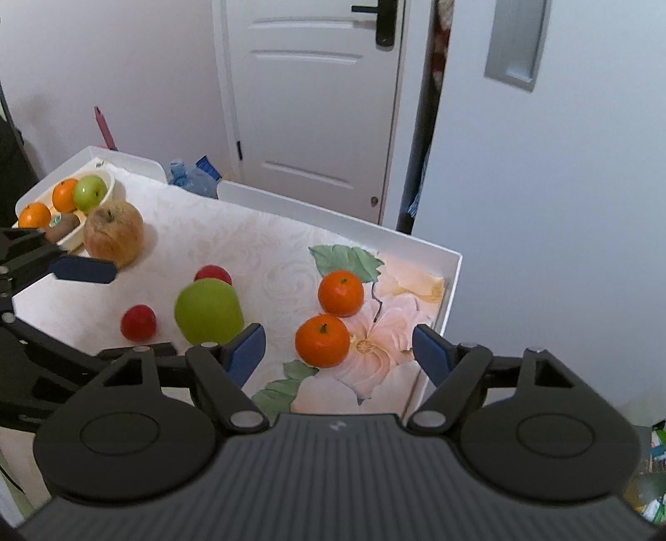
Measured from the camera, the spot at pixel (205, 217) is 13 inches away.
The camera sees the spot at pixel (381, 286) at a depth of 11 inches.
When the brownish apple near (113, 233) and the spot at pixel (192, 361) are compared by camera distance, the farther is the brownish apple near (113, 233).
The spot at pixel (430, 221) lies at roughly 13 inches from the camera.
The distance of the spot at pixel (381, 286) from the brownish apple near (113, 233) is about 10 inches.
When the spot at pixel (82, 197) and the spot at pixel (106, 447) are compared by camera distance, the farther is the spot at pixel (82, 197).
From the viewpoint of this photo, the spot at pixel (314, 300) is 10 inches away.
